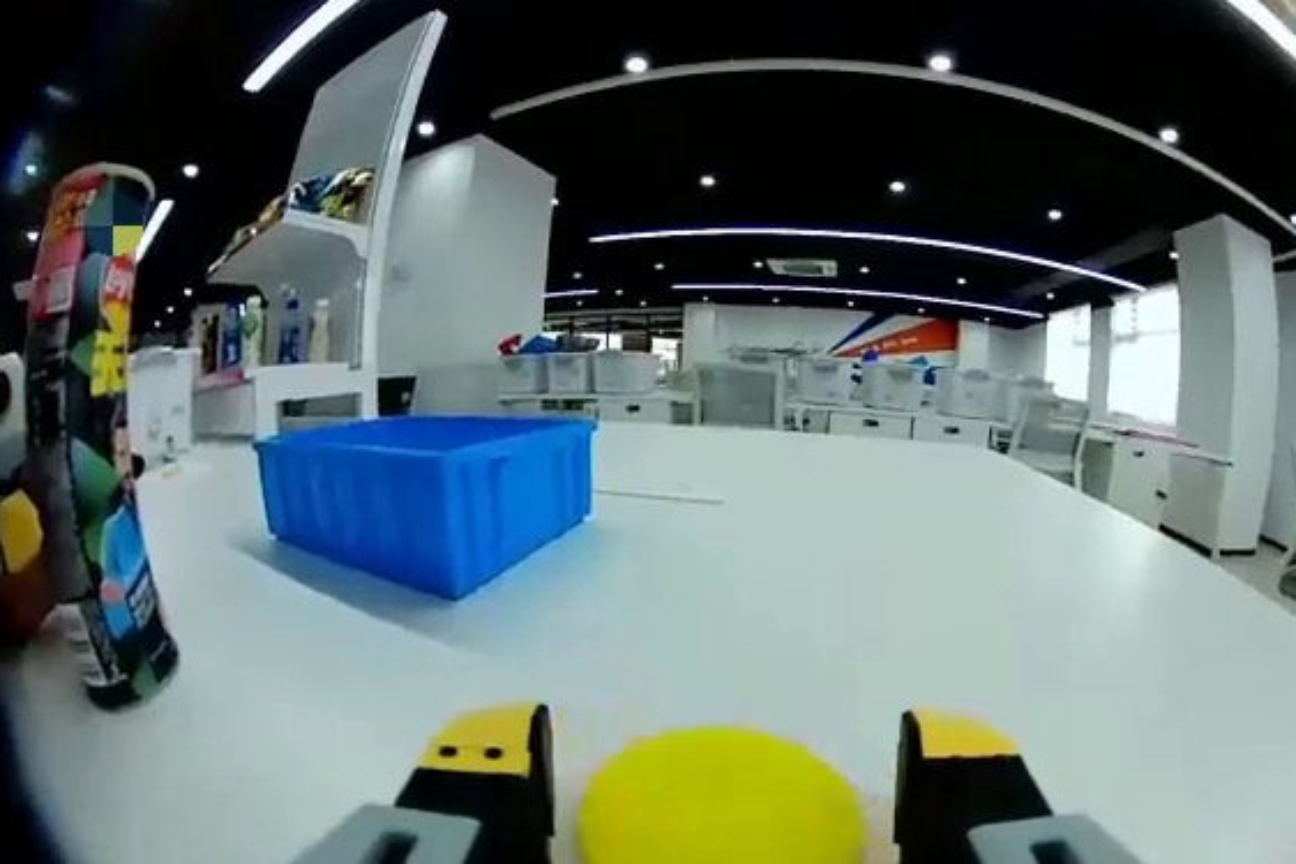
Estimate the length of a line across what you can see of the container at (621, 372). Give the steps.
True size ≈ 37.6 cm
Opposite edges: (593, 372), (658, 372)
Size in pixels = 658 - 593 = 65 px
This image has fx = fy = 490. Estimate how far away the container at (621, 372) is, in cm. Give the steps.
Distance = focal length × true size / size in pixels = 490 × 37.6 / 65 = 283.4 cm
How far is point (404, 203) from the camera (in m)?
2.425
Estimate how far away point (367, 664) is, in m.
0.148
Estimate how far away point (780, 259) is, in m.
5.105
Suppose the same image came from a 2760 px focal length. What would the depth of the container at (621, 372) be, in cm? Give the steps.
Distance = focal length × true size / size in pixels = 2760 × 37.6 / 65 = 1596.6 cm
